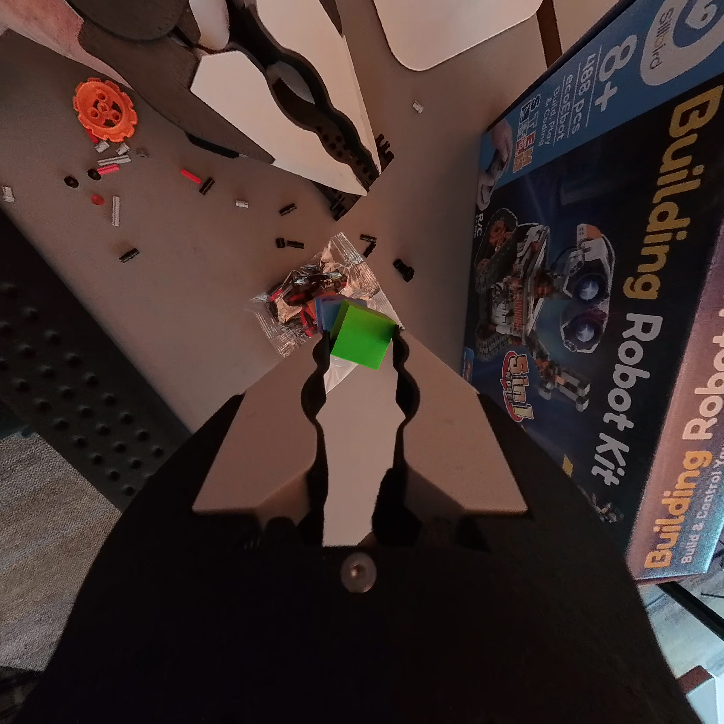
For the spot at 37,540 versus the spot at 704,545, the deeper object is the spot at 37,540.
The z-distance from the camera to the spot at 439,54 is twenty-eight centimetres.
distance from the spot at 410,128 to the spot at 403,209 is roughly seven centimetres
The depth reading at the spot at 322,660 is four centimetres.
